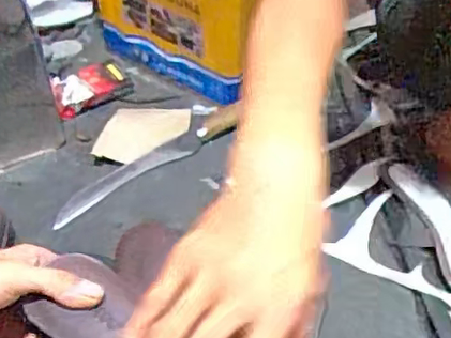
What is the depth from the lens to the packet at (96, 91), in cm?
88.9
